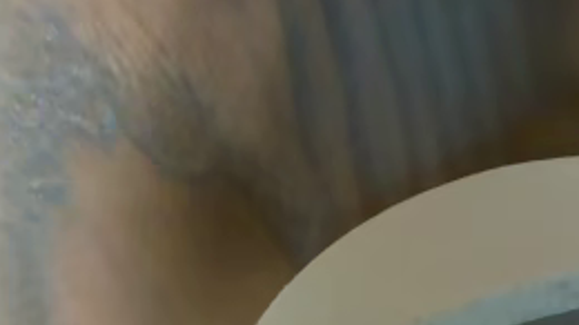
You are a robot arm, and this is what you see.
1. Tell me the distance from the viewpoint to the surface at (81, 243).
13.0 centimetres.
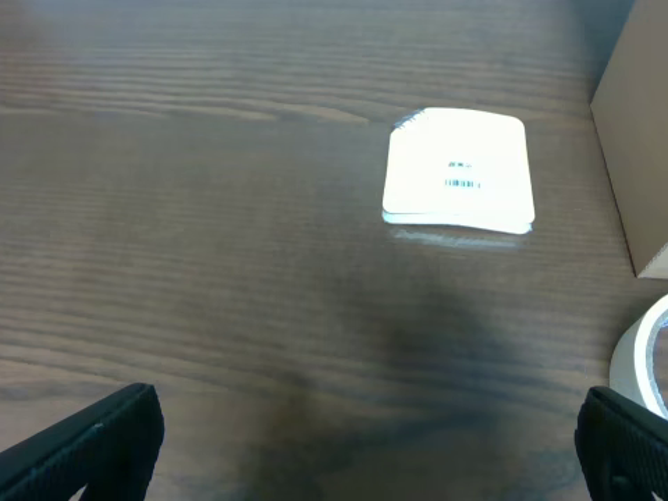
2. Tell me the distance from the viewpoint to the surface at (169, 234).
25.3 centimetres.
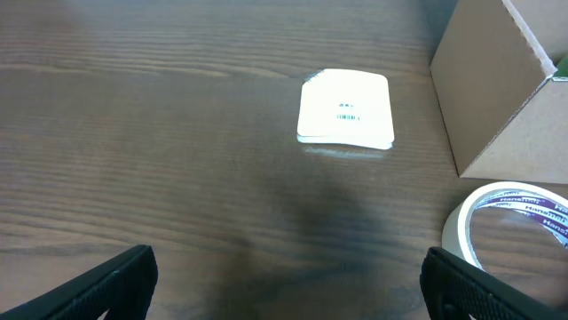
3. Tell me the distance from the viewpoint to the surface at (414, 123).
25.5 centimetres.
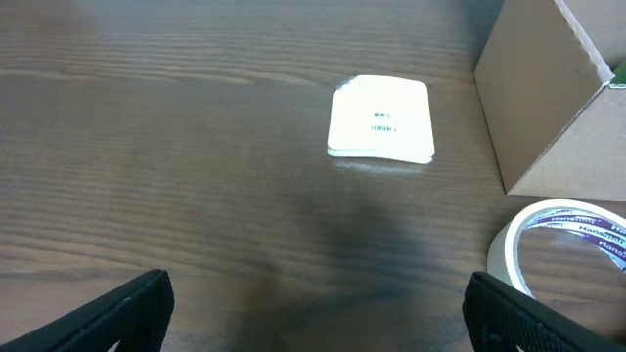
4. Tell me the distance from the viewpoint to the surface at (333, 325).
17.9 centimetres.
